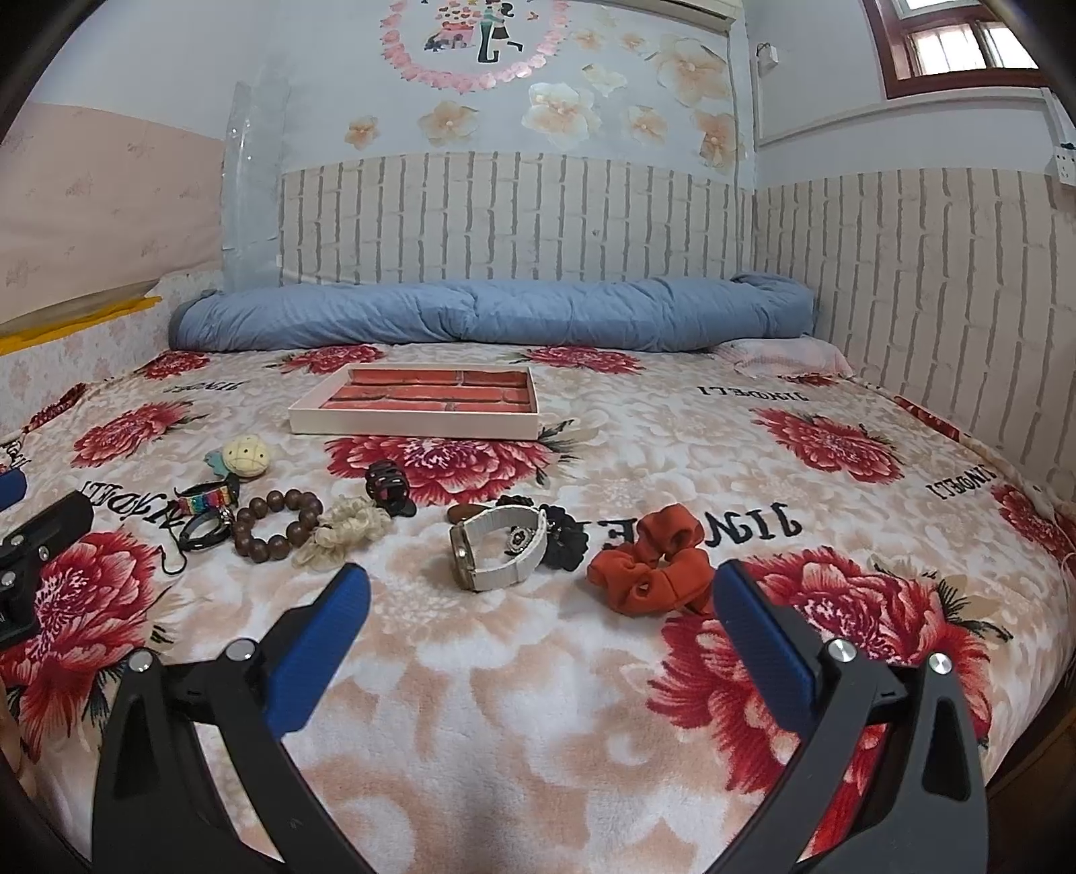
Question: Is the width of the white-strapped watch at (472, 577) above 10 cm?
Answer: No.

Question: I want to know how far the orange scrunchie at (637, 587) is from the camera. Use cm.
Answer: About 23.8 cm from the camera.

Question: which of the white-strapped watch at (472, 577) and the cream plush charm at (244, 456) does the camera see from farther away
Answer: The cream plush charm, by depth.

